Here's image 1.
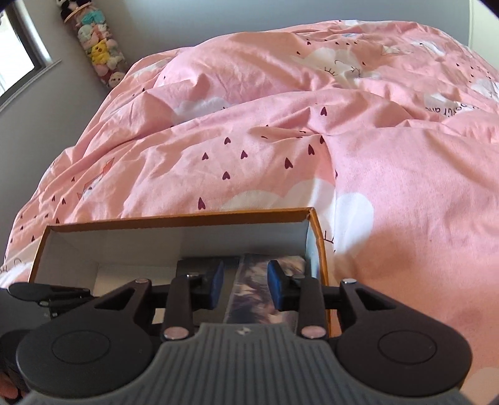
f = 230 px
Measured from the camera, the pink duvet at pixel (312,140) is 30 cm away.
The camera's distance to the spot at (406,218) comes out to 17 cm.
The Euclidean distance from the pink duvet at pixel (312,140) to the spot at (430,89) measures 30 cm.
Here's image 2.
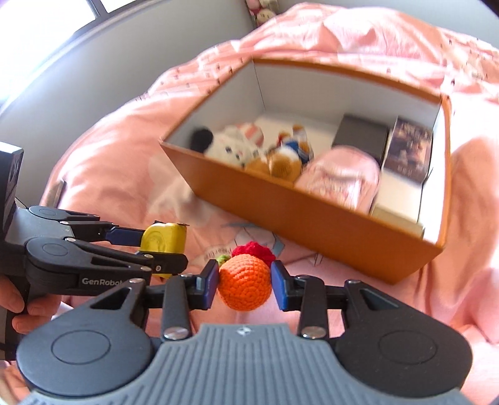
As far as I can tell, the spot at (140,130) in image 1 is 43 cm from the camera.
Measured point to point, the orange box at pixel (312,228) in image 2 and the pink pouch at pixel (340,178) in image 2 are 7 cm apart.
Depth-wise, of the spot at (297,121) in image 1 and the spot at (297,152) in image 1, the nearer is the spot at (297,152) in image 1.
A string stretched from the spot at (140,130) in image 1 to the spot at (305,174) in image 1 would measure 36 cm.
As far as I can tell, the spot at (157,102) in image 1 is 44 cm from the camera.
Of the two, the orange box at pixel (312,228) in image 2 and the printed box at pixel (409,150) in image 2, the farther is the printed box.
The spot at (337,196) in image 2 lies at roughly 21 cm from the camera.
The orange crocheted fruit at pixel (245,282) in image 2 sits 12 cm from the camera.
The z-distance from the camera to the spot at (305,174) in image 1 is 28 cm.
